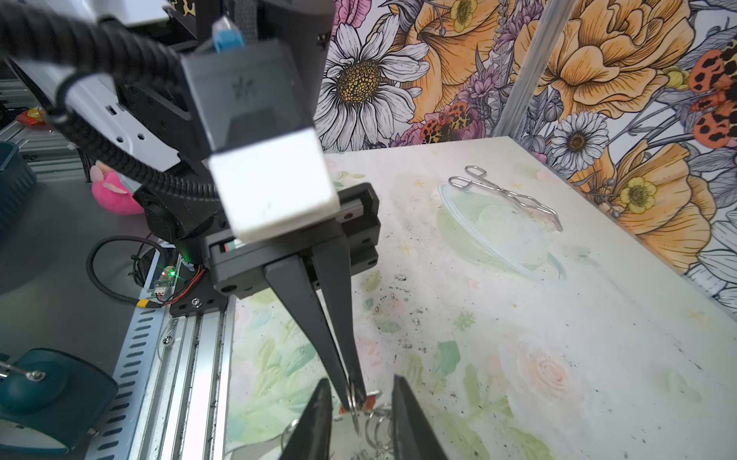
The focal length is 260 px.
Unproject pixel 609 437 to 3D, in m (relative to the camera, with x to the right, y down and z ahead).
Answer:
(0.264, 0.212, 0.280)

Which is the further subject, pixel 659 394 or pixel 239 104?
pixel 659 394

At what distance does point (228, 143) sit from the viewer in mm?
64

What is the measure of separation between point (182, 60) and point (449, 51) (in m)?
0.691

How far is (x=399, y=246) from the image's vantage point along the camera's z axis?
0.448 meters

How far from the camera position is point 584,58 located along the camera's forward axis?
1.952 ft

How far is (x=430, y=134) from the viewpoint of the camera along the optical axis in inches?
29.54

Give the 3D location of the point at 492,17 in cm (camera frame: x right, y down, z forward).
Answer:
(27.1, -43.4, 60.1)

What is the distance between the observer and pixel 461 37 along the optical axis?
1.997 feet

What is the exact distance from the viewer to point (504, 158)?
0.670m

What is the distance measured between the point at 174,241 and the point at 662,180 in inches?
31.24

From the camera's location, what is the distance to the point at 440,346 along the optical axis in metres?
0.335

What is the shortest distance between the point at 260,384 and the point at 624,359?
1.517 ft

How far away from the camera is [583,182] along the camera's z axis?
62.0 cm

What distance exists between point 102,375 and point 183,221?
161 mm

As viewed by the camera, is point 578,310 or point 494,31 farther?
point 494,31

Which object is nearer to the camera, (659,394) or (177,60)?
(177,60)
